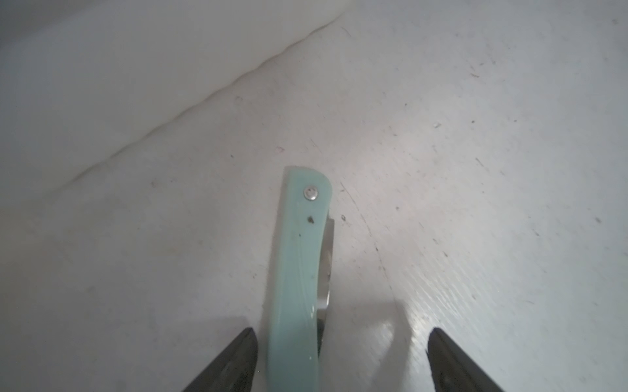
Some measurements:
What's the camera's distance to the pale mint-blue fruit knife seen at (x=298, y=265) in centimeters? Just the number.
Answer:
9.4
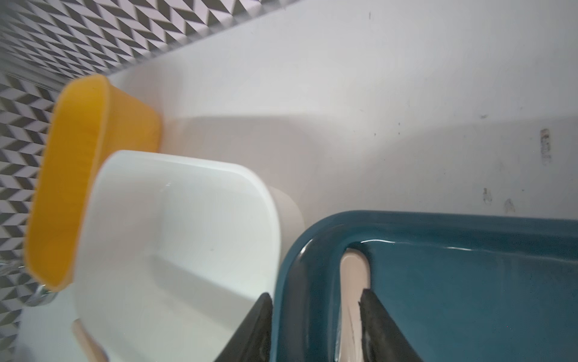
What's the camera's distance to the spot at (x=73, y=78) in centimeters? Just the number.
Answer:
48.0
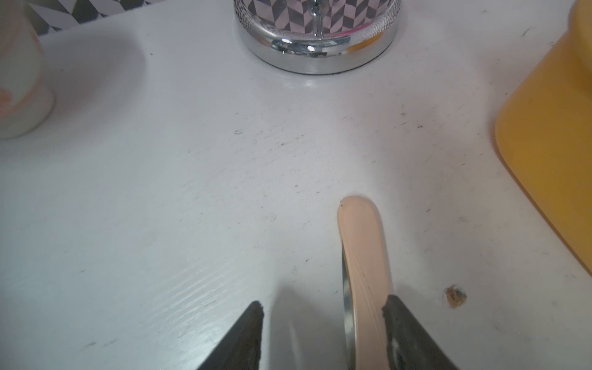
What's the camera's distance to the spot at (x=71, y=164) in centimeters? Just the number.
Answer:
14.5
